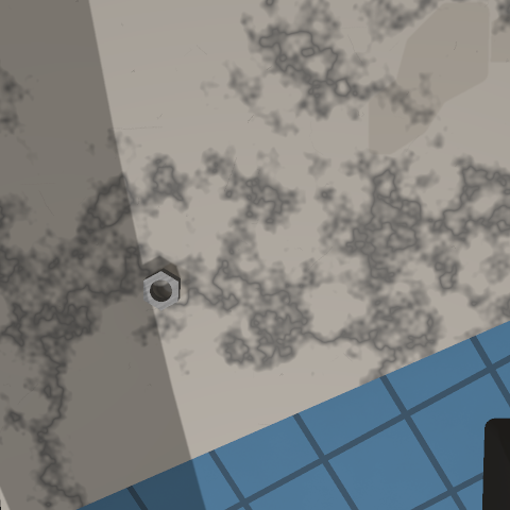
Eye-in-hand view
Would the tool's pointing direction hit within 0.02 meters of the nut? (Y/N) N
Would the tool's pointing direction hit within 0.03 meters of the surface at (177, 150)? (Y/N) N
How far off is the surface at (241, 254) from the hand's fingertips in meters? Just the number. 0.188
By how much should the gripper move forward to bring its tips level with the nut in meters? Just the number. 0.183
